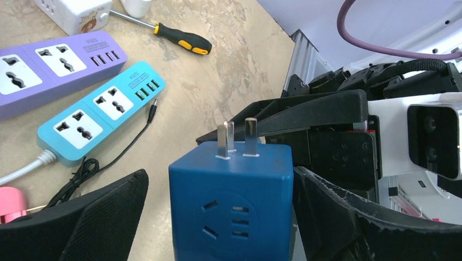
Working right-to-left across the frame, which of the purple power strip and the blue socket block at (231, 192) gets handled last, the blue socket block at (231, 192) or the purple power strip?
the purple power strip
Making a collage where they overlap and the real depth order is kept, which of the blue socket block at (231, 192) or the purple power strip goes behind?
the purple power strip
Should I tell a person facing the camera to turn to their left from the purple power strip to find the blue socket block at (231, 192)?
yes
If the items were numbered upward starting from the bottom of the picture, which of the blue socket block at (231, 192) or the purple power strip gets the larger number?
the purple power strip
